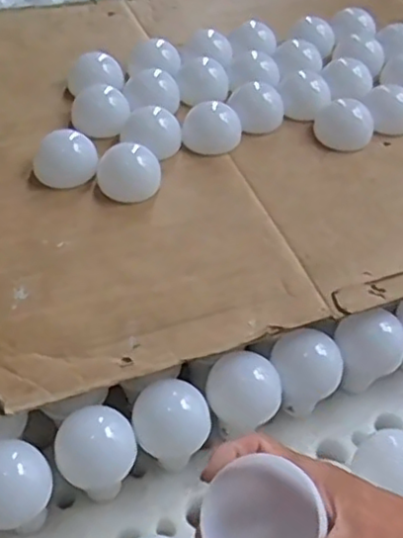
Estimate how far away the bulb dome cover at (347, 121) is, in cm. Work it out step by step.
Edges: (313, 125), (374, 125)
Real size ≈ 7.0 cm
Apparent size = 374 - 313 = 61 px
Focal length ≈ 670 px
Depth = focal length * real size / apparent size = 670 * 7.0 / 61 = 76.9 cm
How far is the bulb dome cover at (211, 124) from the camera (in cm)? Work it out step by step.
Edges: (181, 128), (241, 128)
Real size ≈ 6.7 cm
Apparent size = 241 - 181 = 60 px
Depth = focal length * real size / apparent size = 670 * 6.7 / 60 = 74.8 cm
